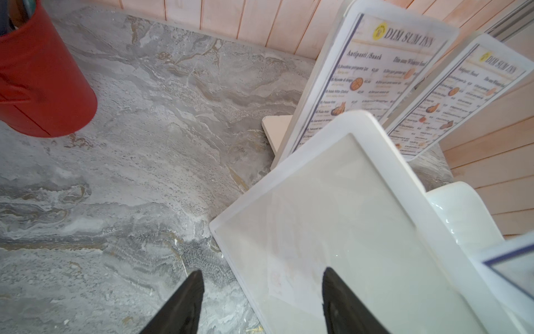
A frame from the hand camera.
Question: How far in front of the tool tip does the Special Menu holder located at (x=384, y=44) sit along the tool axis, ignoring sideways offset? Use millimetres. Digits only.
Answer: 151

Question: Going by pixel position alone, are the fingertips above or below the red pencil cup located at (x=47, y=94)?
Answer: Below.

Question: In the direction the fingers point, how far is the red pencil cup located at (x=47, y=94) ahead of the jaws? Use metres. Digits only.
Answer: 0.132

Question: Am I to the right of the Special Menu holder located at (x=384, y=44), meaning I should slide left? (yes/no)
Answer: No.

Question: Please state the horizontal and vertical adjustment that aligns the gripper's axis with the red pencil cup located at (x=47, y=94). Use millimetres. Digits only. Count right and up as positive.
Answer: [-209, 68]

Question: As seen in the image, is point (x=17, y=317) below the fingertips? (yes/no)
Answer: Yes.

